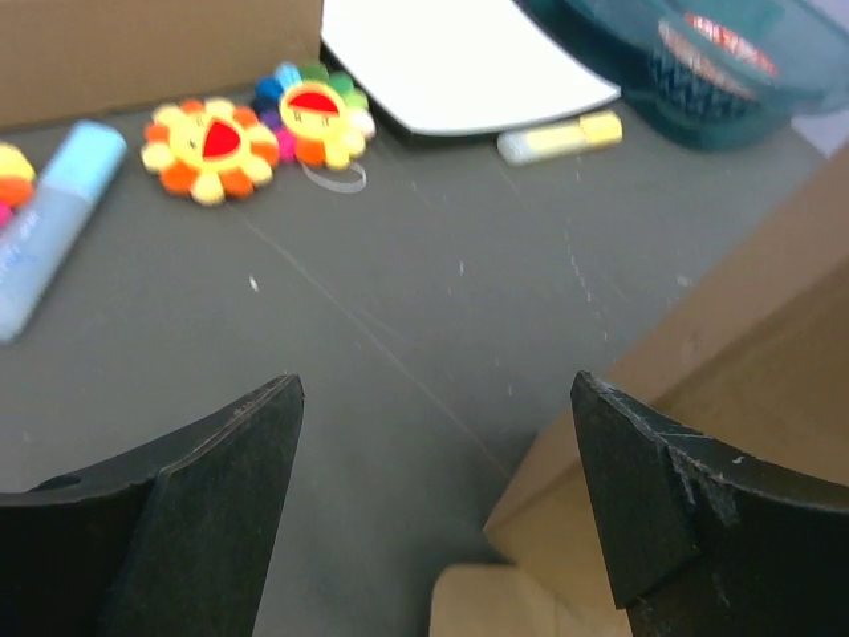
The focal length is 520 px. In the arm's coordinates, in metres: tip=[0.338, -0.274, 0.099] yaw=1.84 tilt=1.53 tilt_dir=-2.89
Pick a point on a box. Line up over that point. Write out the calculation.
Box: at (747, 361)
Where the gripper would land: (377, 485)
Gap right in the image ≈ 0.054 m
Gap up in the image ≈ -0.016 m, ignoring height (the point only appears above the landing spot because of the viewpoint)
Image right, in the arm's axes = (cos(yaw), sin(yaw)) = (cos(1.84), sin(1.84)) = (-0.266, 0.964)
Image up, in the arm's axes = (-sin(yaw), cos(yaw)) = (-0.964, -0.266)
Move = gap right × image right + gap up × image up = 0.054 × (-0.266, 0.964) + (-0.016) × (-0.964, -0.266) = (0.001, 0.056) m
Target = tip + move = (0.338, -0.274) + (0.001, 0.056) = (0.339, -0.218) m
Distance to move = √(0.001² + 0.056²) = 0.056 m
Lined up before moving (within 0.02 m)? 0.056 ≥ 0.02, so no
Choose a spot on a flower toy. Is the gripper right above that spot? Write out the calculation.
Flower toy: at (210, 151)
Where the gripper would land: (377, 485)
Gap right in the image ≈ -0.104 m
Gap up in the image ≈ 0.153 m
Image right, in the arm's axes = (cos(yaw), sin(yaw)) = (cos(1.84), sin(1.84)) = (-0.266, 0.964)
Image up, in the arm's axes = (-sin(yaw), cos(yaw)) = (-0.964, -0.266)
Move = gap right × image right + gap up × image up = -0.104 × (-0.266, 0.964) + 0.153 × (-0.964, -0.266) = (-0.120, -0.141) m
Target = tip + move = (0.338, -0.274) + (-0.120, -0.141) = (0.218, -0.415) m
Distance to move = √((-0.120)² + (-0.141)²) = 0.185 m
Lined up (within 0.02 m)? 0.185 ≥ 0.02, so no
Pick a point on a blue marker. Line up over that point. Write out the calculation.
Blue marker: at (36, 242)
Where the gripper would land: (377, 485)
Gap right in the image ≈ -0.156 m
Gap up in the image ≈ 0.079 m
Image right, in the arm's axes = (cos(yaw), sin(yaw)) = (cos(1.84), sin(1.84)) = (-0.266, 0.964)
Image up, in the arm's axes = (-sin(yaw), cos(yaw)) = (-0.964, -0.266)
Move = gap right × image right + gap up × image up = -0.156 × (-0.266, 0.964) + 0.079 × (-0.964, -0.266) = (-0.035, -0.171) m
Target = tip + move = (0.338, -0.274) + (-0.035, -0.171) = (0.303, -0.445) m
Distance to move = √((-0.035)² + (-0.171)²) = 0.175 m
Lined up before moving (within 0.02 m)? 0.175 ≥ 0.02, so no
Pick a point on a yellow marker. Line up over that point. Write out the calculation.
Yellow marker: at (600, 129)
Where the gripper would land: (377, 485)
Gap right in the image ≈ 0.147 m
Gap up in the image ≈ 0.281 m
Image right, in the arm's axes = (cos(yaw), sin(yaw)) = (cos(1.84), sin(1.84)) = (-0.266, 0.964)
Image up, in the arm's axes = (-sin(yaw), cos(yaw)) = (-0.964, -0.266)
Move = gap right × image right + gap up × image up = 0.147 × (-0.266, 0.964) + 0.281 × (-0.964, -0.266) = (-0.310, 0.067) m
Target = tip + move = (0.338, -0.274) + (-0.310, 0.067) = (0.028, -0.207) m
Distance to move = √((-0.310)² + 0.067²) = 0.317 m
Lined up before moving (within 0.02 m)? 0.317 ≥ 0.02, so no
